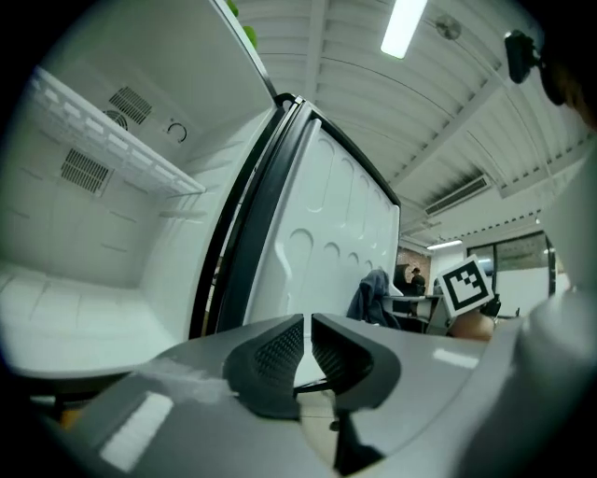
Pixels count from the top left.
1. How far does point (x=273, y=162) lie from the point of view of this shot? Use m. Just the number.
0.154
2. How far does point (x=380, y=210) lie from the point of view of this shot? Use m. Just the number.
0.324
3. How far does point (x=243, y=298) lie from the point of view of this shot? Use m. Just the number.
0.135
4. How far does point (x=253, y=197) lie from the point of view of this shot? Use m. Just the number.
0.145
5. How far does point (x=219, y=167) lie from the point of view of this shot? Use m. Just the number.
0.170
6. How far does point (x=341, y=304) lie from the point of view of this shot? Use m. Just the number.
0.240
